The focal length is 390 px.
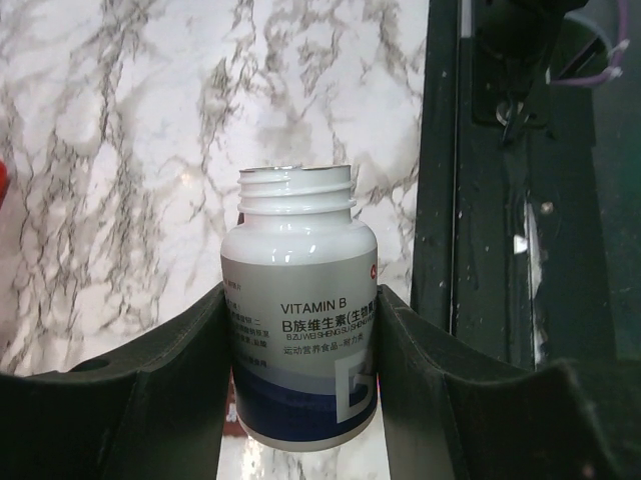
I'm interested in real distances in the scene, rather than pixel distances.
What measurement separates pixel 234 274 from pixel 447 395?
0.068 m

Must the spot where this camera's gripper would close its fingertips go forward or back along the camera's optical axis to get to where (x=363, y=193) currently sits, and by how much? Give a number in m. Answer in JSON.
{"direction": "forward", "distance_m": 0.203}

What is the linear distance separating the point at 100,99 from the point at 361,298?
1.308 ft

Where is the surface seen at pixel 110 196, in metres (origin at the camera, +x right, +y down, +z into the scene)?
(-0.194, -0.044, 0.355)

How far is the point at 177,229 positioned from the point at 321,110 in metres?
0.176

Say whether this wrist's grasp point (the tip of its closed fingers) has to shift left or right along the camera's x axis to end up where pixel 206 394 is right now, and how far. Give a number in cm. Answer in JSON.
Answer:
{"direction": "left", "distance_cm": 2.5}

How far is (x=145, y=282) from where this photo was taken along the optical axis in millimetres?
328

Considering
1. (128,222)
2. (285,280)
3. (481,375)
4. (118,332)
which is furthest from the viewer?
(128,222)

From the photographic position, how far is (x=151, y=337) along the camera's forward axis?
9.3cm

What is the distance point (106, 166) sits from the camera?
365 mm

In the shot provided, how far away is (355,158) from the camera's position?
0.364m

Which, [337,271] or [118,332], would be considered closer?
[337,271]

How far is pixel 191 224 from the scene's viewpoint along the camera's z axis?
1.131 ft

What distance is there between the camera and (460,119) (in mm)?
379

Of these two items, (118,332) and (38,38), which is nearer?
(118,332)

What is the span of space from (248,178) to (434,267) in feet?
0.859

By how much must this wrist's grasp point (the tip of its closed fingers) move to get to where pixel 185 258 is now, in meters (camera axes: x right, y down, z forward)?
(-0.111, -0.007, 0.185)

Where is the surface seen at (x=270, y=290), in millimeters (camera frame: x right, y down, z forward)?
(-14, 12, 105)

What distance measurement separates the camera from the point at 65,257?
1.102 ft

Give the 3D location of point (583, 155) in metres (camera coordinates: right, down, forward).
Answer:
(0.240, -0.082, 0.358)

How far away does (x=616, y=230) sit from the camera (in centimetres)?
33.4

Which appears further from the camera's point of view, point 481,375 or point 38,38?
point 38,38

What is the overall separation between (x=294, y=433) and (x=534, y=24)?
0.393 m

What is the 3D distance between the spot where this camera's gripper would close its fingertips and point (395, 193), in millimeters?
224

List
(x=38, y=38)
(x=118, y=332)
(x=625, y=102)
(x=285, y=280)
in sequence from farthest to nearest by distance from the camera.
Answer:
1. (x=38, y=38)
2. (x=625, y=102)
3. (x=118, y=332)
4. (x=285, y=280)

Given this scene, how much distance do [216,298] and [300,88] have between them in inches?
12.54

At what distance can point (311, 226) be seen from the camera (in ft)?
0.349
